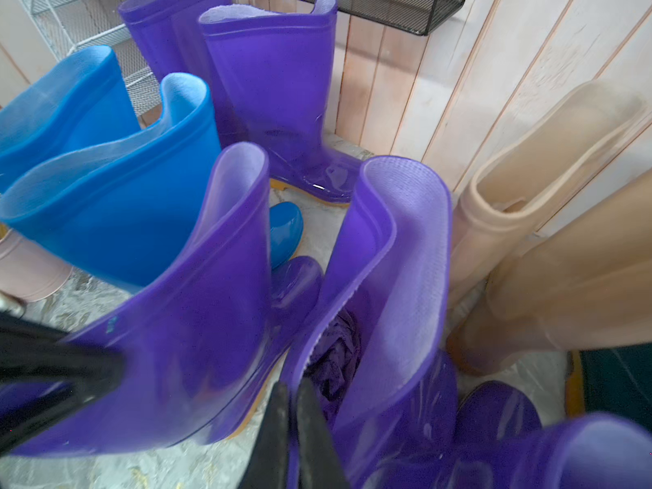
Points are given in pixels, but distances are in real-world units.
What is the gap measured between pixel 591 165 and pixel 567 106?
0.140 feet

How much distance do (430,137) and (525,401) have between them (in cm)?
41.1

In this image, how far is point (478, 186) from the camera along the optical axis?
0.17 m

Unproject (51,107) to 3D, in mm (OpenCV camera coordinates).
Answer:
(-217, -101, 190)

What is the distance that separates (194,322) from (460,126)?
1.731 feet

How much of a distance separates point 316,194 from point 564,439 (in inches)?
16.88

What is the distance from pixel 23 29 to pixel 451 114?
0.67 metres

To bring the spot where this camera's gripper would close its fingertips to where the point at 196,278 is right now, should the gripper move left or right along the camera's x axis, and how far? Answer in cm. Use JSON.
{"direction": "left", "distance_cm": 4.8}

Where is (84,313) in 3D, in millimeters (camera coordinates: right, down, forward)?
(-363, 98, 371)

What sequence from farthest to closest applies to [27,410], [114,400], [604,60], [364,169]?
[604,60] → [364,169] → [114,400] → [27,410]

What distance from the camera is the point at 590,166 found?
0.659 feet

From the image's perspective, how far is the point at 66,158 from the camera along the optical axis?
15.7cm

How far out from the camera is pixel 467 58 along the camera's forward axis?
0.44 meters

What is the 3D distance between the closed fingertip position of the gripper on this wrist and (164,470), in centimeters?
32.3

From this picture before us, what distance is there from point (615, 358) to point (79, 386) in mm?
480

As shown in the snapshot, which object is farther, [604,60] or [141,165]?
[604,60]

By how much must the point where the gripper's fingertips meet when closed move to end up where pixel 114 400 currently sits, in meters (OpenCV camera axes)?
(-0.077, 0.011, 0.009)

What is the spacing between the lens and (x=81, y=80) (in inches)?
8.24

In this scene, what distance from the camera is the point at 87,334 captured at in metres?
0.09

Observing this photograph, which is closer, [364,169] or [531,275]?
[364,169]

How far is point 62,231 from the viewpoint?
15.8 cm

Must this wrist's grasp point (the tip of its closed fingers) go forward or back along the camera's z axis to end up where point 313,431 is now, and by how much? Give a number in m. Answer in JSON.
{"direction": "back", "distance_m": 0.027}

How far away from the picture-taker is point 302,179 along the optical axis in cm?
48.3

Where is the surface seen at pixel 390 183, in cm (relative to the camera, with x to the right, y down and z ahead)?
(3.1, -2.9, 14.4)

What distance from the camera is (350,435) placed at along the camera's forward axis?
7.3 centimetres

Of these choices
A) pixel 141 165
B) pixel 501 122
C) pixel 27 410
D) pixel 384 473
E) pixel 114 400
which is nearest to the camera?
pixel 27 410
